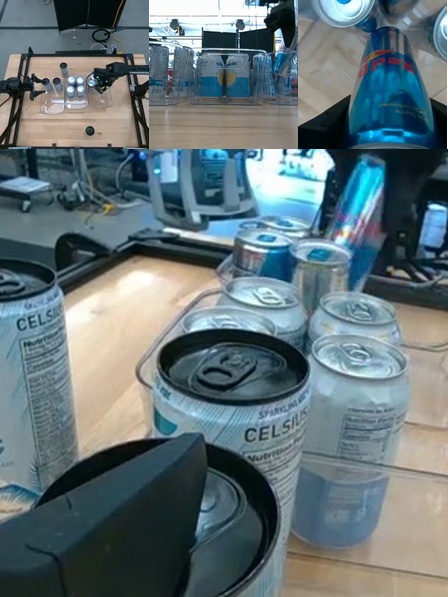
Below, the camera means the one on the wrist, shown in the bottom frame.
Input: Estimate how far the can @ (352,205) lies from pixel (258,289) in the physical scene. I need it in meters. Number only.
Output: 0.140
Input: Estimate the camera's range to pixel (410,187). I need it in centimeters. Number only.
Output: 41.1
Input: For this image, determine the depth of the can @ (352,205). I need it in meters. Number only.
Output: 0.418
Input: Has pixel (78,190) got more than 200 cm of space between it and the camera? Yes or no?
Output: yes
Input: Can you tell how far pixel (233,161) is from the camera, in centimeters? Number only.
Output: 304.2
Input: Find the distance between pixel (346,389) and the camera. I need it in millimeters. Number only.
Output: 249
